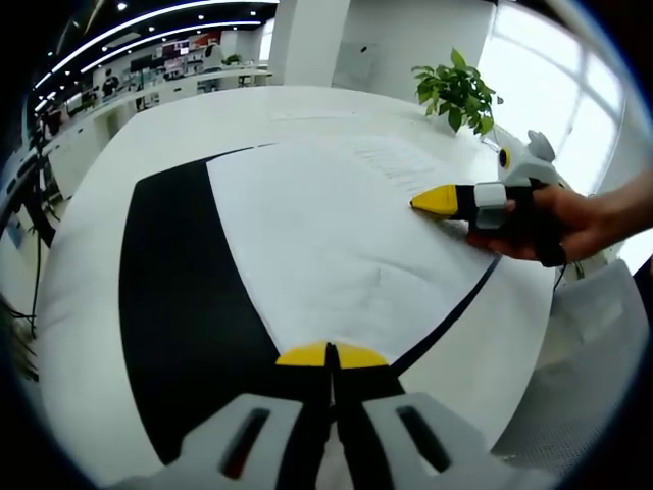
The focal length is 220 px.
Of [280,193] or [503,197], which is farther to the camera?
[280,193]

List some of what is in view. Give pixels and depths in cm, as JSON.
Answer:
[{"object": "green leafy potted plant", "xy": [456, 92], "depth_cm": 56.3}]

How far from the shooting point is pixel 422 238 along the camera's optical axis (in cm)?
19.4

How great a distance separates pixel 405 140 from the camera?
432 mm

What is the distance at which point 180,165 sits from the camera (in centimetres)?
23.1

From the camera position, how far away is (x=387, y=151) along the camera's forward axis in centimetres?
33.1

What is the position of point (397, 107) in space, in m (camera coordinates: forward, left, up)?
(0.827, -0.322, 0.646)

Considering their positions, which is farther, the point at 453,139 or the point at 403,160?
the point at 453,139

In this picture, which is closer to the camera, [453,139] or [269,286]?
[269,286]

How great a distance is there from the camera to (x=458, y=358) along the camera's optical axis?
126mm

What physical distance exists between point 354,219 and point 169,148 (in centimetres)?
33.5

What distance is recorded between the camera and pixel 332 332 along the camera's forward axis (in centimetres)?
12.7

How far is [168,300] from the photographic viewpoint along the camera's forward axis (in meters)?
0.119

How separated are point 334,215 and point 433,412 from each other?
17.3cm

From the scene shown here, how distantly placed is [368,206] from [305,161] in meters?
0.108

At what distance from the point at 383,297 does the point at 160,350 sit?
160mm

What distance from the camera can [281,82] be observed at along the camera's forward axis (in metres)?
2.106

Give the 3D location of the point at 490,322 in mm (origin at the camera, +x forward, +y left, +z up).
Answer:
(150, -151, -72)
